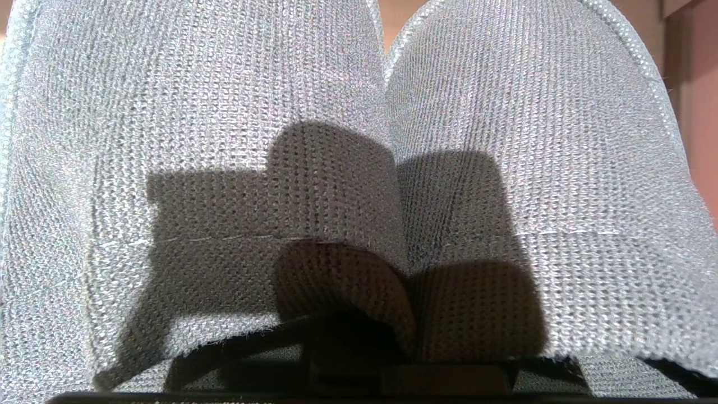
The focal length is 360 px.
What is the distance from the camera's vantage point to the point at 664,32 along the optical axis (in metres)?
0.592

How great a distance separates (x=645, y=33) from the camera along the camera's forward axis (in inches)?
23.08

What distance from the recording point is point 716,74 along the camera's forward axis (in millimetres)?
536
